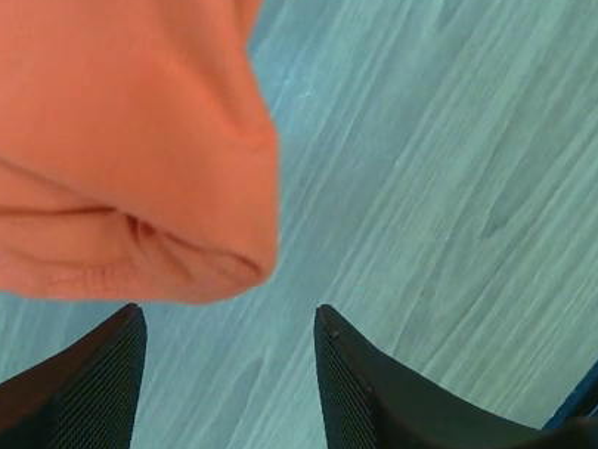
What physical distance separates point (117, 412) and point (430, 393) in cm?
6.2

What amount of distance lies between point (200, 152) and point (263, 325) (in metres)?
0.09

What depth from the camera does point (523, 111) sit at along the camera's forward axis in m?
0.23

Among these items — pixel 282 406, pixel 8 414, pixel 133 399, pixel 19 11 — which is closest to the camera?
pixel 8 414

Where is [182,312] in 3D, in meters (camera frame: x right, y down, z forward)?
(-0.047, 0.035, 0.227)

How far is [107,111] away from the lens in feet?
0.61

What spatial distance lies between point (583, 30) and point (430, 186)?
0.08 metres

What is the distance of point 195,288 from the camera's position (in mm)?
213

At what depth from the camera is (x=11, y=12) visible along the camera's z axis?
166mm

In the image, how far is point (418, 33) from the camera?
20.7 centimetres

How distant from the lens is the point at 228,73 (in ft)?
0.60

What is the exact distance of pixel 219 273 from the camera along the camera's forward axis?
20.7cm

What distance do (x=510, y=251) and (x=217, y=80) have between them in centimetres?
15.4

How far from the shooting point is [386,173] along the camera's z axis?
0.746 feet

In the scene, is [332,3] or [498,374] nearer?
[332,3]

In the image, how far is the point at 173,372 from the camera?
238 millimetres

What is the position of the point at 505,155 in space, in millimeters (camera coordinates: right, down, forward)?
(82, -27, 240)

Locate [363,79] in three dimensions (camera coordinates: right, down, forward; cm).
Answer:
(2.2, -5.1, 20.8)

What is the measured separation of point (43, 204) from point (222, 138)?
0.216 feet

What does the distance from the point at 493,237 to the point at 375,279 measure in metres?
0.06

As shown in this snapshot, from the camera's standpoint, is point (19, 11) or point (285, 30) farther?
point (285, 30)

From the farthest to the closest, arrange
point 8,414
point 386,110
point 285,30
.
point 386,110
point 285,30
point 8,414

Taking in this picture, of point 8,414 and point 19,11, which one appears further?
point 19,11
